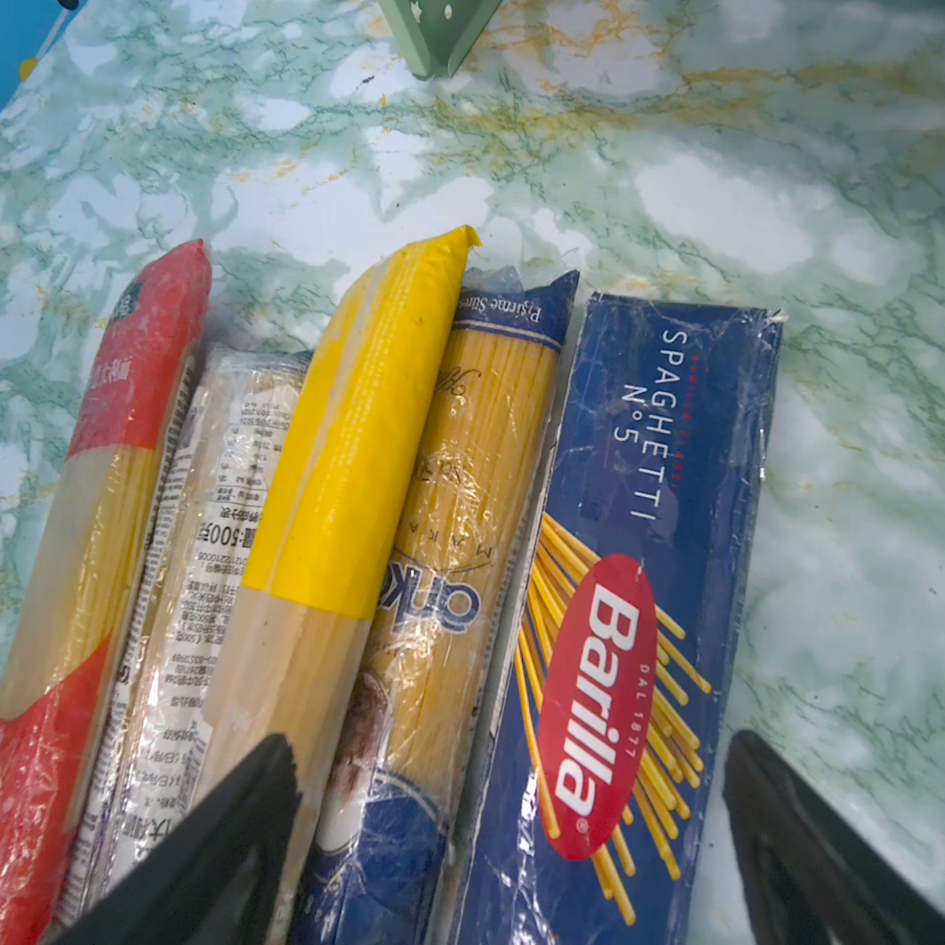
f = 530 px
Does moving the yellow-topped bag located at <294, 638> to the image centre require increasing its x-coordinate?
yes
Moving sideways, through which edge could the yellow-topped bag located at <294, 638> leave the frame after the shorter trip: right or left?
left
